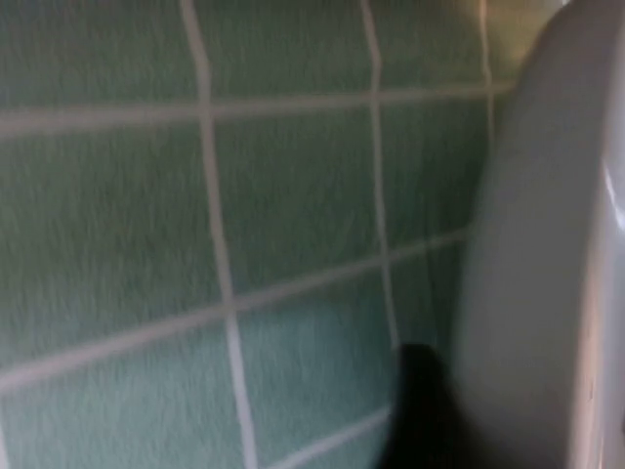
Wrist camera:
What's the depth of the spot at pixel (35, 69) in this frame in cm?
Somewhere near 10.4 centimeters.

What's the depth of the spot at pixel (141, 68) in this frame in cm?
Somewhere near 11.6 centimeters.

What's the depth of the spot at pixel (174, 55) in this frame in cm?
Somewhere near 12.1 centimeters.

What's the depth of the spot at pixel (383, 159) in this frame in cm?
Somewhere near 16.1 centimeters.

